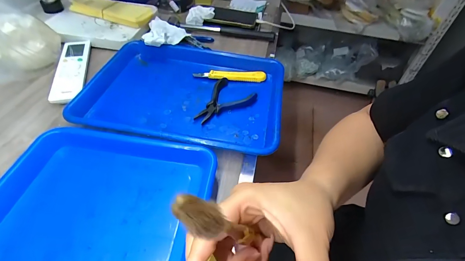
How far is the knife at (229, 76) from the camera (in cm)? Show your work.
Opposite edges: (192, 75), (266, 76)
Actual size across the line of sight: about 14.6 cm
Size in the image = sqrt((266 - 192)^2 + (76 - 75)^2) = 74 px
Focal length: about 250 px
Depth = focal length * actual size / size in the image = 250 * 14.6 / 74 = 49.3 cm
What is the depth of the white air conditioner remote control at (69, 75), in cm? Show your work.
Opposite edges: (80, 41), (62, 104)
Actual size across the line of sight: about 12.4 cm
Size in the image = sqrt((80 - 62)^2 + (104 - 41)^2) = 66 px
Depth = focal length * actual size / size in the image = 250 * 12.4 / 66 = 47.0 cm
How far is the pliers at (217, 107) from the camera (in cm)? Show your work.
Opposite edges: (201, 122), (256, 94)
Actual size across the line of sight: about 10.9 cm
Size in the image = sqrt((256 - 201)^2 + (122 - 94)^2) = 62 px
Depth = focal length * actual size / size in the image = 250 * 10.9 / 62 = 44.0 cm
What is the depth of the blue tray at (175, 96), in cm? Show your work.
Opposite edges: (64, 108), (279, 146)
Actual size across the line of sight: about 38.5 cm
Size in the image = sqrt((279 - 64)^2 + (146 - 108)^2) = 218 px
Depth = focal length * actual size / size in the image = 250 * 38.5 / 218 = 44.2 cm
